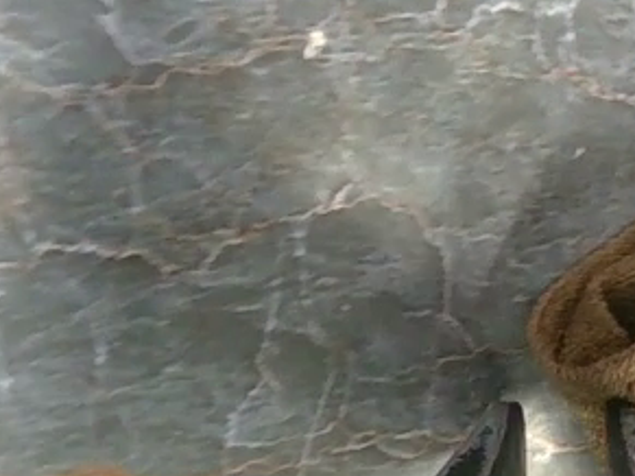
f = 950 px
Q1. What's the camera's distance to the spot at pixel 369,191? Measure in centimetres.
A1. 13.3 cm

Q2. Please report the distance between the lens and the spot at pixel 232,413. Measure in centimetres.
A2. 13.6 cm

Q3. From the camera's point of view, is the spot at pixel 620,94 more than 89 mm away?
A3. yes

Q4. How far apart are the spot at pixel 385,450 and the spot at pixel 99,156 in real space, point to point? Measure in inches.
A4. 2.3 in

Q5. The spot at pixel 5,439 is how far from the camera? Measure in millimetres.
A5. 129 mm

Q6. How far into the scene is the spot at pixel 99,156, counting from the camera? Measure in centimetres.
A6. 12.4 cm

